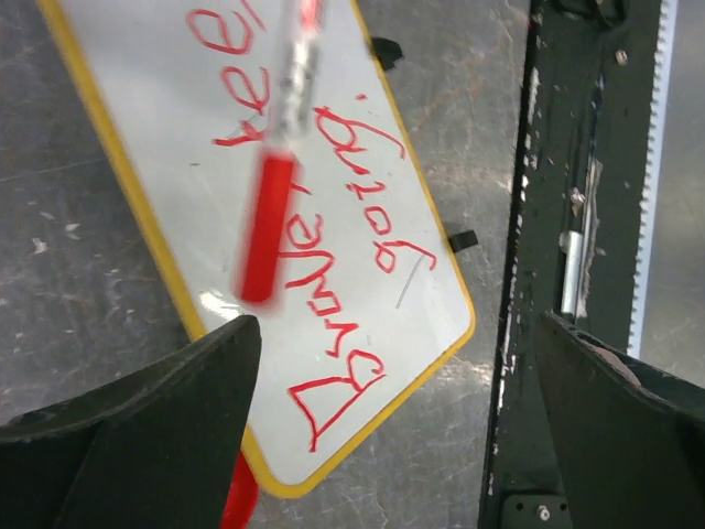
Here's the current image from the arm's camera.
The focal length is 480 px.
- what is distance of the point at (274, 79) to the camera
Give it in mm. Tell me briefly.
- From where the picture was taken, the point at (274, 79) is about 277 millimeters away.
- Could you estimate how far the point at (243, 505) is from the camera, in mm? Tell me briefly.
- The point at (243, 505) lies at roughly 352 millimeters from the camera.
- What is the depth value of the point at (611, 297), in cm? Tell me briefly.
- Along the camera's viewing axis, the point at (611, 297) is 39.4 centimeters out.
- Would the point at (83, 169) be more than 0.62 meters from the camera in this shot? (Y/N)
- N
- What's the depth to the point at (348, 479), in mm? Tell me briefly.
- In camera coordinates, the point at (348, 479) has a depth of 383 millimeters.
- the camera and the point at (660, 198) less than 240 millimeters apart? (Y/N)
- N
